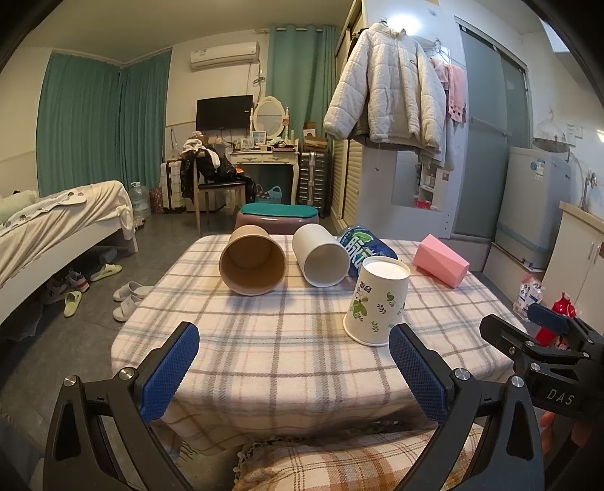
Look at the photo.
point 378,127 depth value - 901 millimeters
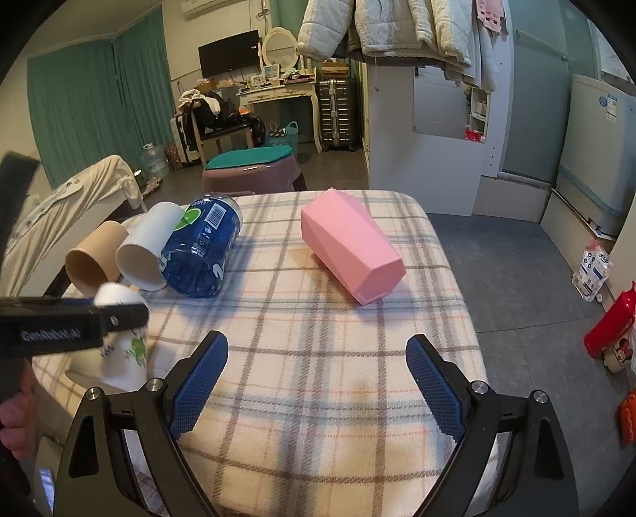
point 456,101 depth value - 949 millimeters
